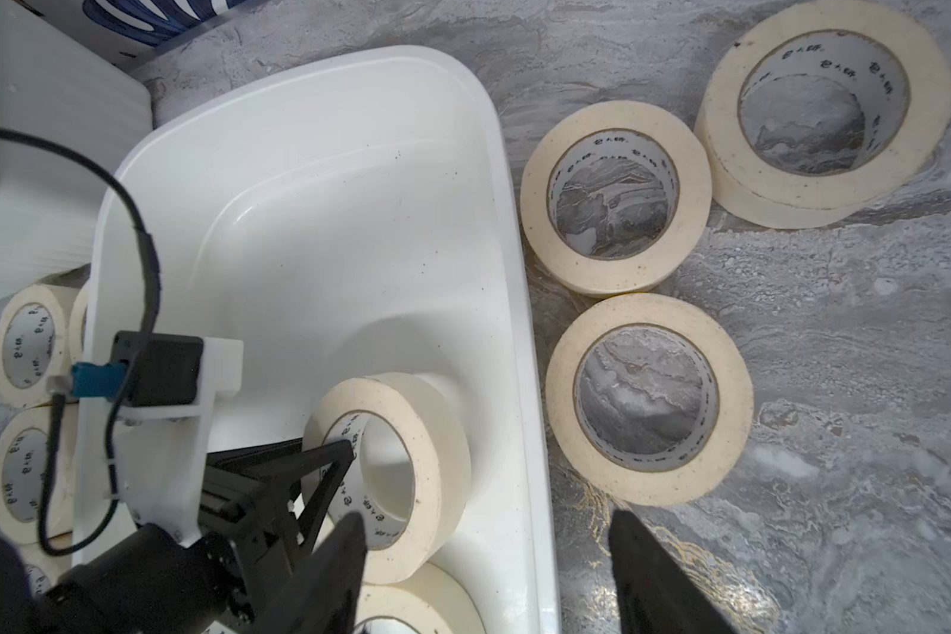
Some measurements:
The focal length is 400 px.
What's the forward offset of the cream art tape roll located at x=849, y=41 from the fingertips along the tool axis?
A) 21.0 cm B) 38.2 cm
A
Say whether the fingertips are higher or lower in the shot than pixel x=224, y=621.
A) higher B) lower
A
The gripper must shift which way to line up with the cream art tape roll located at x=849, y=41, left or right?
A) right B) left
A
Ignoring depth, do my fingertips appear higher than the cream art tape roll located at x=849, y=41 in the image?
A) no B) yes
A
